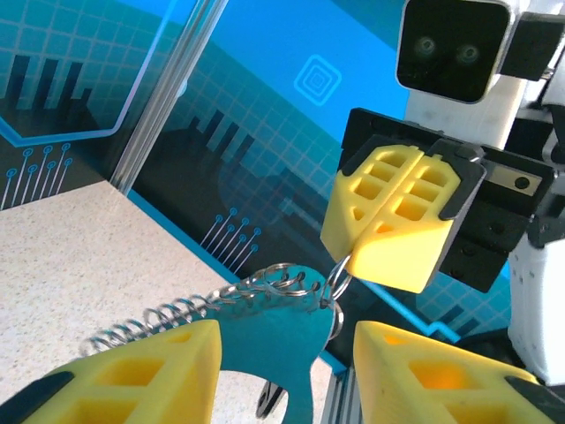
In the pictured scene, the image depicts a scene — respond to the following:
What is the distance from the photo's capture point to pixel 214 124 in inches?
29.65

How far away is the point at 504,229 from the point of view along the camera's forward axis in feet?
0.539

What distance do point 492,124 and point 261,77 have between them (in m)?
0.589

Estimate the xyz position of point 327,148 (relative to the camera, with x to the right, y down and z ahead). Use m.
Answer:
(0.092, -0.126, 0.695)

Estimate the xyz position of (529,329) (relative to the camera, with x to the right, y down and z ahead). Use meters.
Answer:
(0.230, 0.110, 0.317)

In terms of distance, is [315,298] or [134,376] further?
[315,298]

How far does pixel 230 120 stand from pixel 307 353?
2.208ft

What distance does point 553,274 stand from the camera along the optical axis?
27.0 centimetres

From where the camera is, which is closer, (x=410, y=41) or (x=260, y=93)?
(x=410, y=41)

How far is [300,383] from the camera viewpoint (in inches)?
4.76

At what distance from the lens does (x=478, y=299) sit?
69.7cm

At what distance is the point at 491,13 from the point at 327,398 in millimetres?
763

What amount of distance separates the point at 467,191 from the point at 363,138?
7.0 centimetres

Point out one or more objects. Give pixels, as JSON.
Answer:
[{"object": "keyring", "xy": [274, 284]}]

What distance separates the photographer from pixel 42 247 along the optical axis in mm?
594

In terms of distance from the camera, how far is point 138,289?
64.6 centimetres

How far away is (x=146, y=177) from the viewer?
85.1 cm

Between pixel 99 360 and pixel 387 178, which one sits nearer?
pixel 99 360
